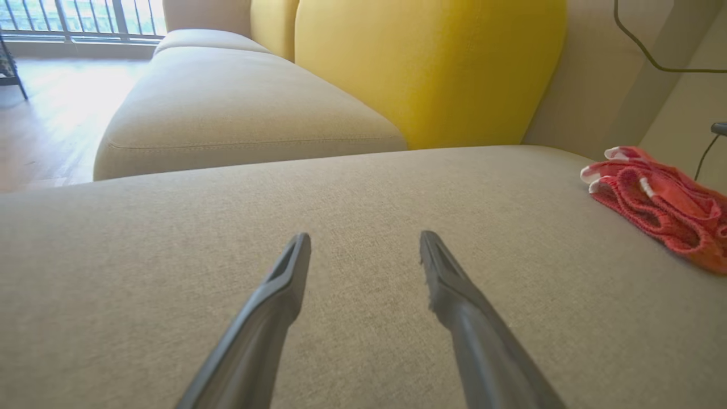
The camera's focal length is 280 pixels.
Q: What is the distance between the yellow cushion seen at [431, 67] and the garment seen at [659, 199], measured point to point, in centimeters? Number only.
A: 45.9
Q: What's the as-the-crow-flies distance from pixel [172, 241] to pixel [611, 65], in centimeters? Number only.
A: 79.5
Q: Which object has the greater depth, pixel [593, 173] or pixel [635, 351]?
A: pixel [593, 173]
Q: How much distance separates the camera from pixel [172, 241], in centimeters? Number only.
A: 17.4
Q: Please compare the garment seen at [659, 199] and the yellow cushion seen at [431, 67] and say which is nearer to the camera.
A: garment
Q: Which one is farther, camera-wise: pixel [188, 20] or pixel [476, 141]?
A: pixel [188, 20]
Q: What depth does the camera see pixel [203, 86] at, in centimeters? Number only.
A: 59.5
